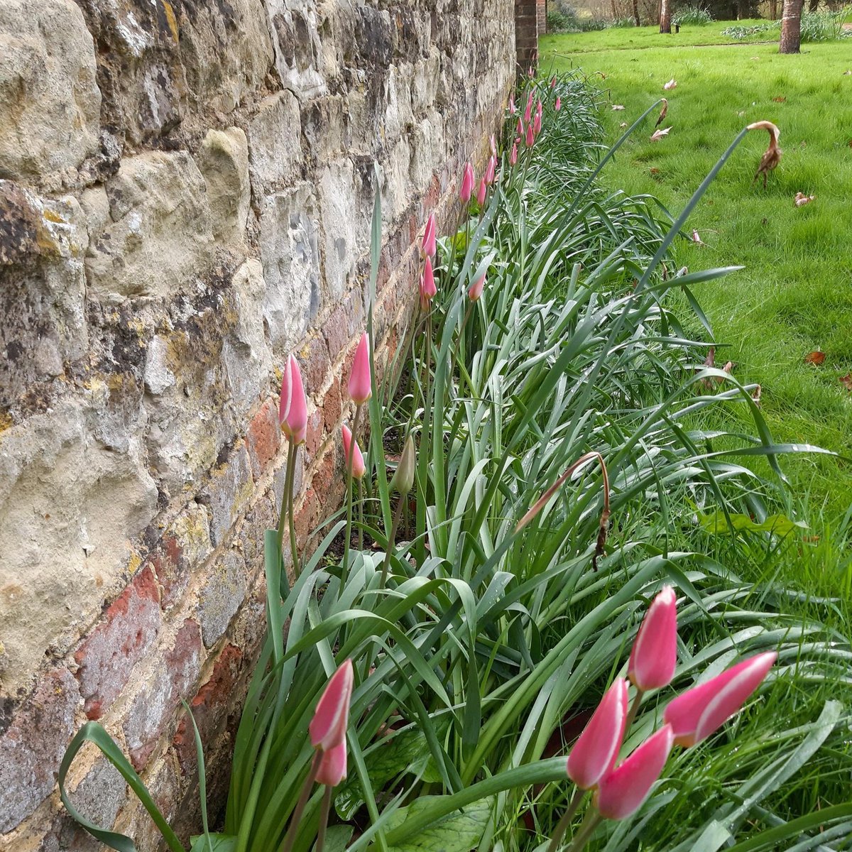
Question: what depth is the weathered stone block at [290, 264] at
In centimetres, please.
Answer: The depth is 96.5 cm.

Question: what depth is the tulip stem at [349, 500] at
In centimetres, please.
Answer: The depth is 85.5 cm.

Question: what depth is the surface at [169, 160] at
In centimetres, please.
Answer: The depth is 73.0 cm.

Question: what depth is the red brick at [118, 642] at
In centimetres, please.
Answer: The depth is 68.4 cm.

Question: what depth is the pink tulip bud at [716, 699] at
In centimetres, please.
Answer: The depth is 51.1 cm.

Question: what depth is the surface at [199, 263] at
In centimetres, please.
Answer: The depth is 78.0 cm.

